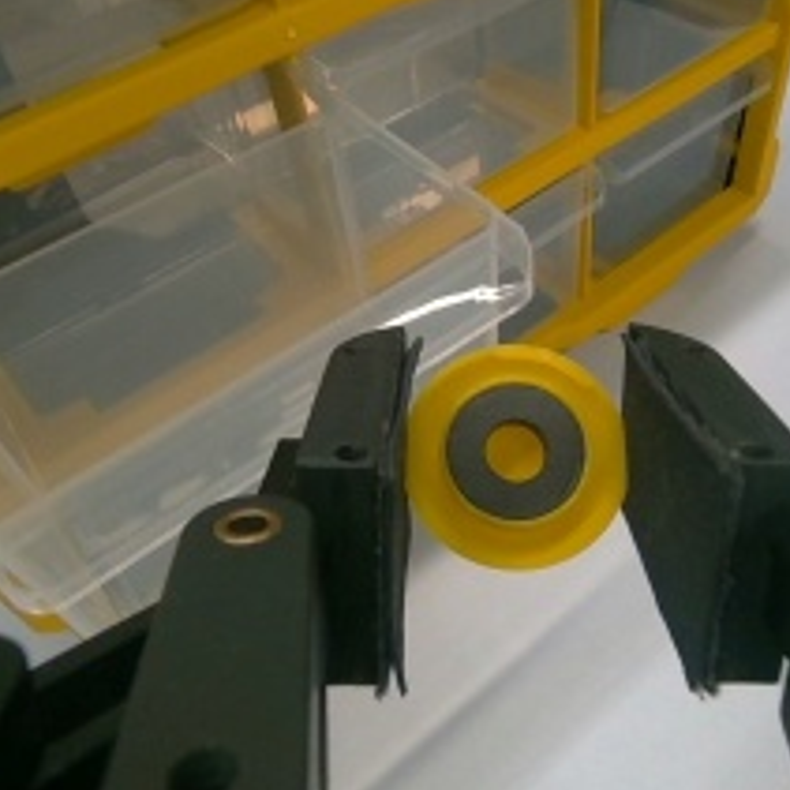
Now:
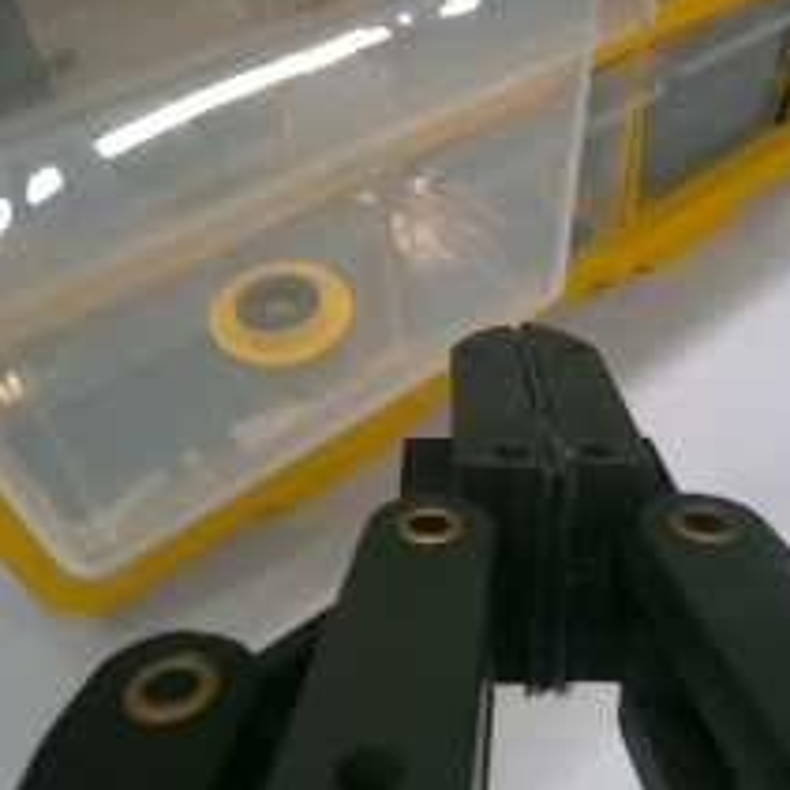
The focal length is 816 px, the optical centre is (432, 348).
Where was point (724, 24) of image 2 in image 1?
[662, 129]
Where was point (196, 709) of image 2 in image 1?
on the gripper
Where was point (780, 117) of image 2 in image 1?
[728, 180]
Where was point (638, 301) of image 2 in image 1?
[598, 361]
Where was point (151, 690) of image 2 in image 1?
on the gripper
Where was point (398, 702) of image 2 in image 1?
on the gripper
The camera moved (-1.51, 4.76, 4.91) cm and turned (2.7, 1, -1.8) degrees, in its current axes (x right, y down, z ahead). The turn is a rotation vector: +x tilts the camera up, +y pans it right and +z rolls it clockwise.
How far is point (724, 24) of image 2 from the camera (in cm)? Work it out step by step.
Match in image 1: (662, 129)
Lens distortion: small
Without the rotation = (662, 129) rotated by (-2.7, -1, 1.8) degrees = (650, 178)
Shift in y = 178 − 24 = 154 px
Pixels from centre = 178 − 348 = -170 px
Depth = (focal length × move down − pixels from centre × move ahead) ÷ shift = (816 × 4.76 − (-170) × 4.91) ÷ 154 = (3884.16 − (-834.7)) ÷ 154 = 4718.86 ÷ 154 = 30.6 cm
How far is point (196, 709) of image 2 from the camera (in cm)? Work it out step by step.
Match in image 1: it moves with the camera, so can't triangulate
Depth ≈ 5.7 cm
